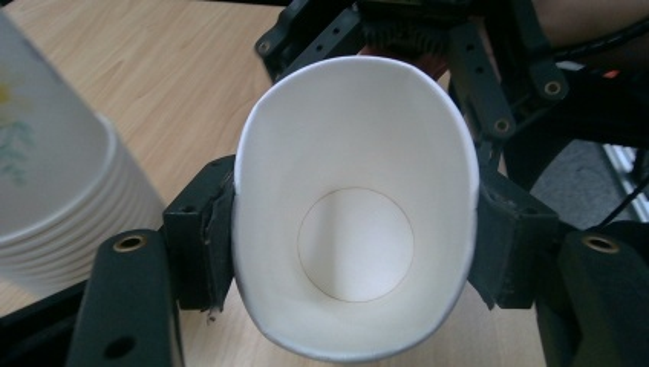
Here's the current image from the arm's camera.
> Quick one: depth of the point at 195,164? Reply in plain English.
The range from the camera to the point at 195,164 is 0.266 meters.
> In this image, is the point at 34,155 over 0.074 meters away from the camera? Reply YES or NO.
YES
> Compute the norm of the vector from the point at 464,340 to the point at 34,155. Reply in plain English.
Measured point to point, the point at 464,340 and the point at 34,155 are 0.214 meters apart.
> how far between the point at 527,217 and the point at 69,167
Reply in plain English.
The real-world distance between the point at 527,217 and the point at 69,167 is approximately 0.145 meters.
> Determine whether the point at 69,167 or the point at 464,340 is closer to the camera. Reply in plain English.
Looking at the point at 69,167 and the point at 464,340, the camera sits closer to the point at 69,167.
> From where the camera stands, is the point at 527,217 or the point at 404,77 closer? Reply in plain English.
Comparing the point at 527,217 and the point at 404,77, the smaller distance from the camera belongs to the point at 527,217.
